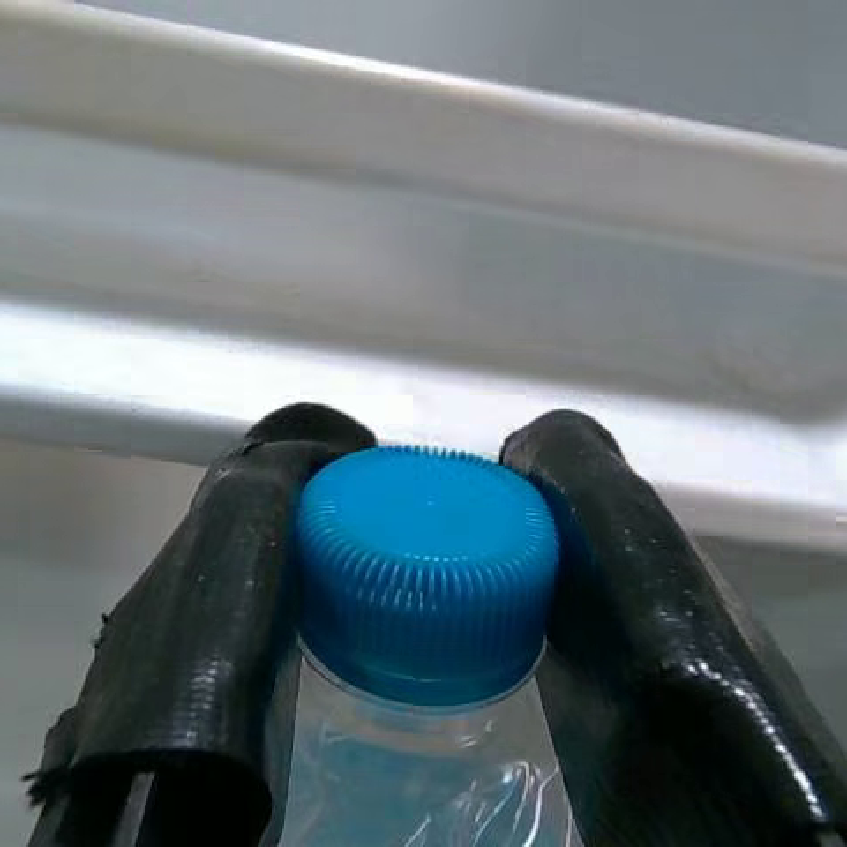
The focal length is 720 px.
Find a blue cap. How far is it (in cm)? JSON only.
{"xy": [424, 547], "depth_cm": 6.9}
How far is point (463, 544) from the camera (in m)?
0.070
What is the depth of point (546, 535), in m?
0.072
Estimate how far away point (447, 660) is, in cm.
6.9
